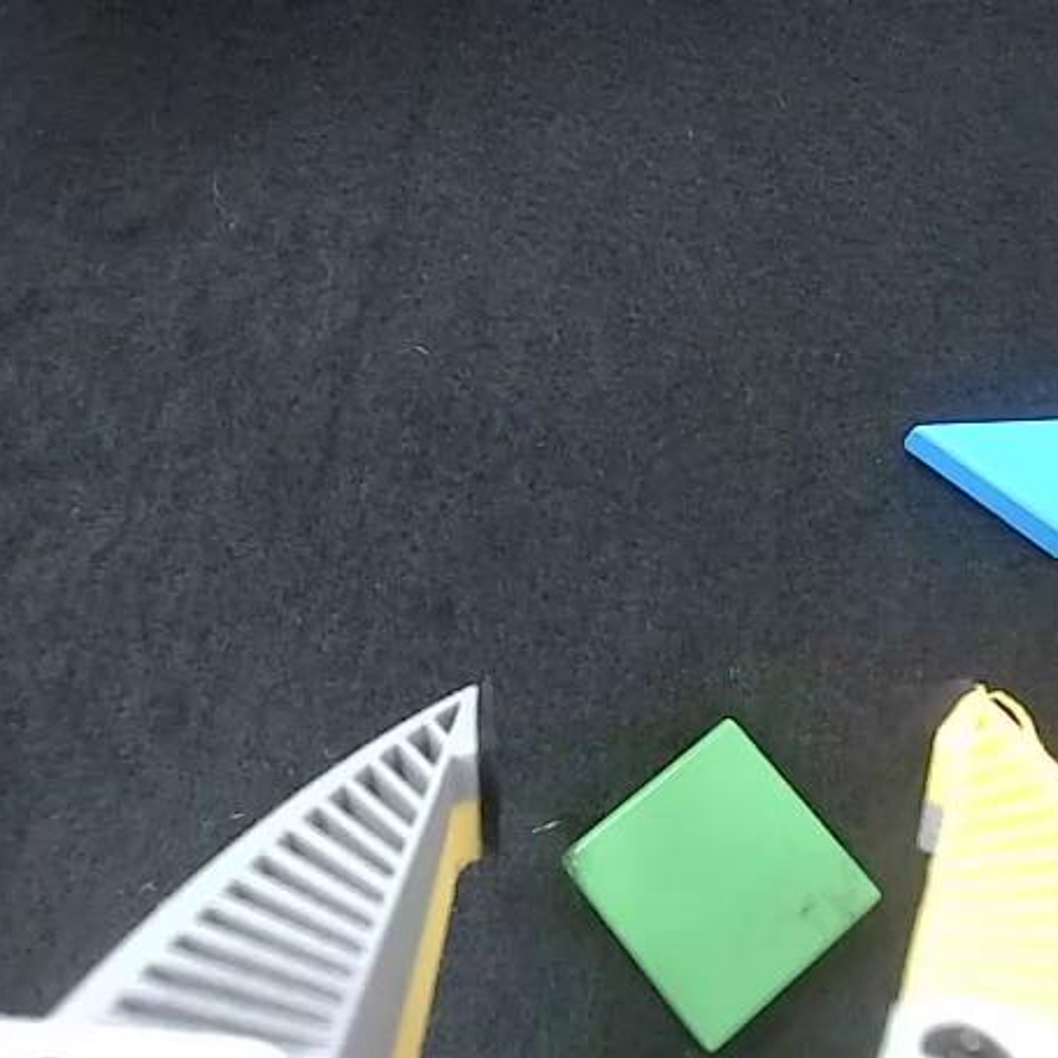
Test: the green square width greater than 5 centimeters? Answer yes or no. No.
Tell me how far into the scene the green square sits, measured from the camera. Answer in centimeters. 16
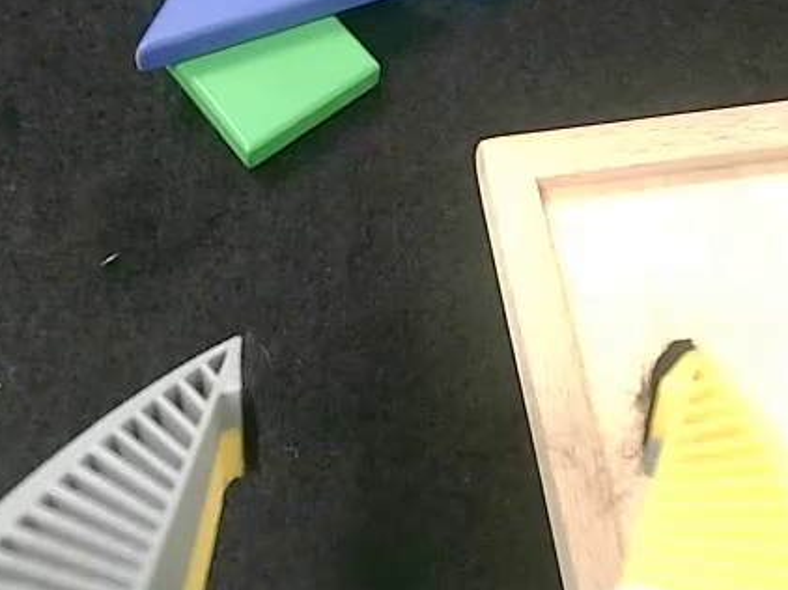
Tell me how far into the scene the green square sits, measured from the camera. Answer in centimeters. 18
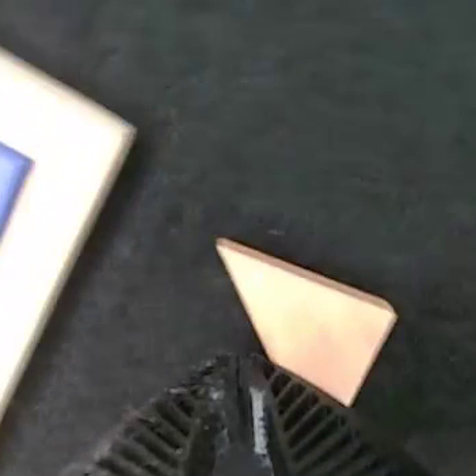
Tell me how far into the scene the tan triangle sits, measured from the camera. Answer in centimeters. 12
